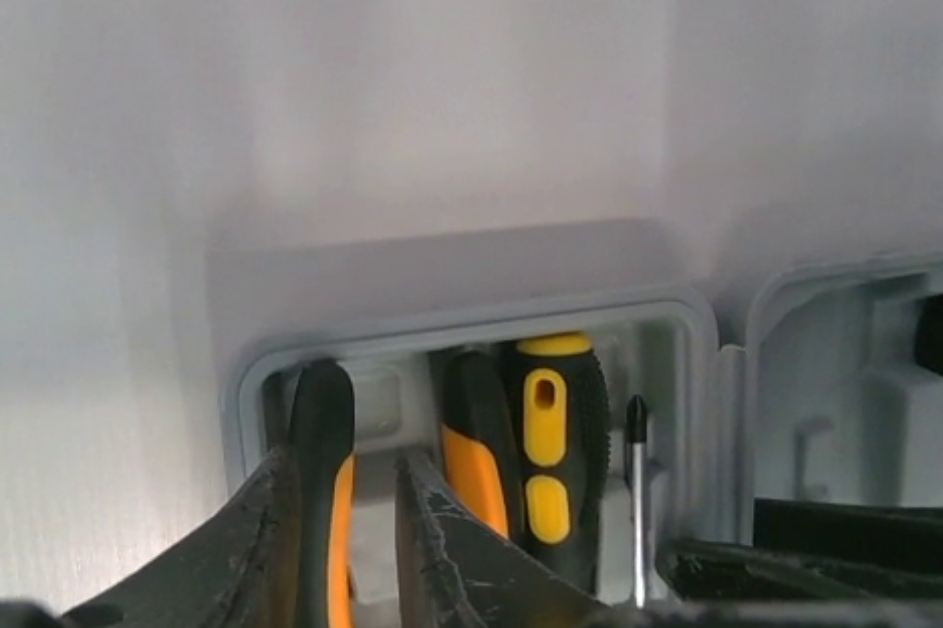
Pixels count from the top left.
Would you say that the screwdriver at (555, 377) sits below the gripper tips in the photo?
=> No.
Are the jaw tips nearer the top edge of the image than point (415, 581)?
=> Yes.
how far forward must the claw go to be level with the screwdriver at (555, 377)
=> It's 0.035 m.
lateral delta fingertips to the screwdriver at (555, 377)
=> Should be 0.049 m to the right.
